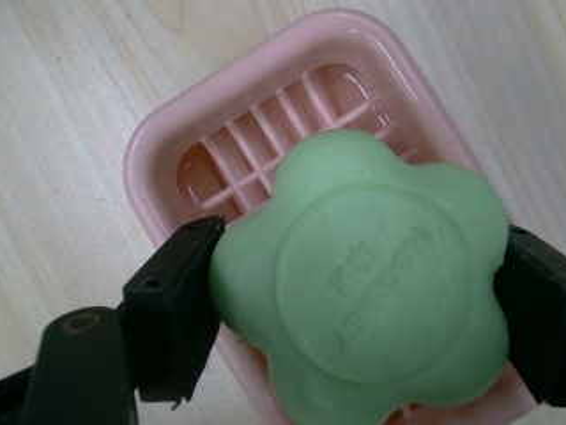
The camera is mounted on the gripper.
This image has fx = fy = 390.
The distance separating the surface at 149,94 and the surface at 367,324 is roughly 11.2 centimetres.
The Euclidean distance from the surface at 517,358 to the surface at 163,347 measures 6.8 centimetres.
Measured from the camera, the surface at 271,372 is 7.6 centimetres away.
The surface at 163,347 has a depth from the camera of 6.7 centimetres.
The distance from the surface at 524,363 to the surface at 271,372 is 4.9 centimetres.
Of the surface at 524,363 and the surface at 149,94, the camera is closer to the surface at 524,363.
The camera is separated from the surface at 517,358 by 7.3 centimetres.
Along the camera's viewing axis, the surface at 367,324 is 6.7 centimetres out.
